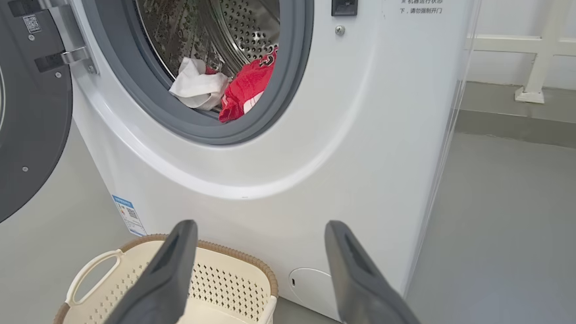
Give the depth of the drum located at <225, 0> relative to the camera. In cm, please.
It's roughly 60.5 cm from the lens.
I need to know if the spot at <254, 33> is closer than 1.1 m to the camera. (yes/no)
yes
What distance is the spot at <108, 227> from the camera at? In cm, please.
Approximately 70.9 cm.
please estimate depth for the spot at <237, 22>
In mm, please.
Close to 613 mm.
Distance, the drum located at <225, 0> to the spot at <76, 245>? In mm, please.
Around 608 mm, point to point.
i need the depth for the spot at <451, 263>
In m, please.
It's 0.569 m away.
